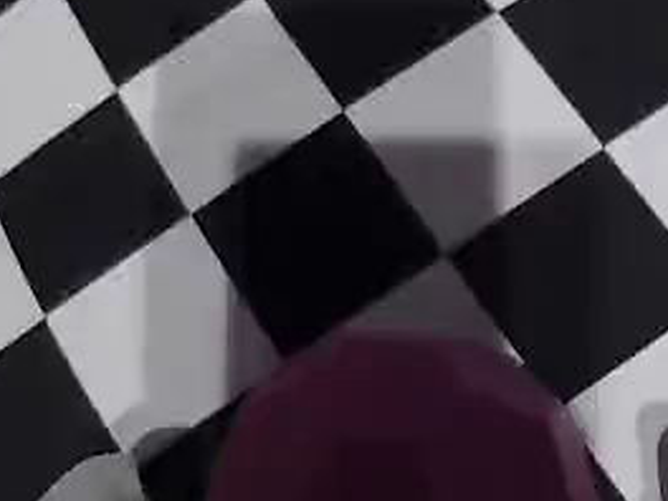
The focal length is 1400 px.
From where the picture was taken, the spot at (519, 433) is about 11.1 cm away.
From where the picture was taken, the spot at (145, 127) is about 15.8 cm away.
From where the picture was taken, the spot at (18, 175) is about 16.0 cm away.
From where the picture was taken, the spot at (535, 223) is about 14.4 cm away.
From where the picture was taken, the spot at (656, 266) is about 14.0 cm away.
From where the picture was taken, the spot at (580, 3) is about 15.2 cm away.
